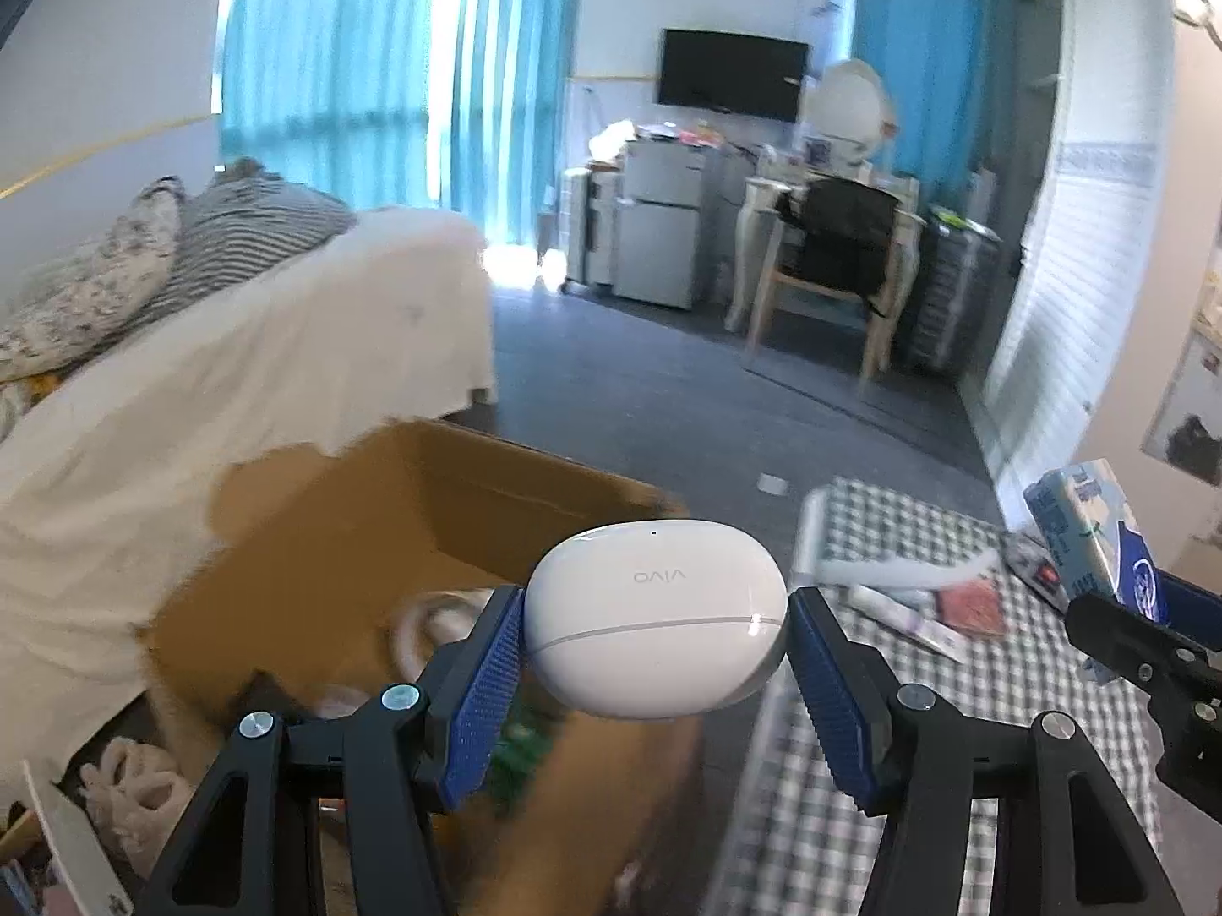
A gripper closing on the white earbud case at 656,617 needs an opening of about 2.2 in.
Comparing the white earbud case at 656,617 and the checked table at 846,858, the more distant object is the checked table.
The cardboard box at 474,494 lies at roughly 15.3 in from the camera.
